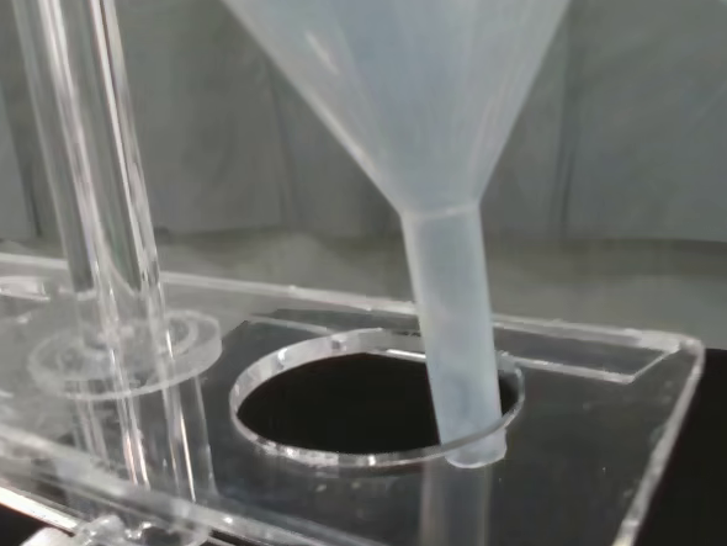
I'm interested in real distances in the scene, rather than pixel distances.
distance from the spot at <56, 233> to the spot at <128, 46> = 0.42m.
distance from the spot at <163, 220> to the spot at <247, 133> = 0.26m.
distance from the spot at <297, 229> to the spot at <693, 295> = 0.61m.
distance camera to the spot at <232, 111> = 1.19m.
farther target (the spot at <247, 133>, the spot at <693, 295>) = The spot at <247, 133>.
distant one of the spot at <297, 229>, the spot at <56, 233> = The spot at <56, 233>.
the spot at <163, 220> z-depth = 1.34m.
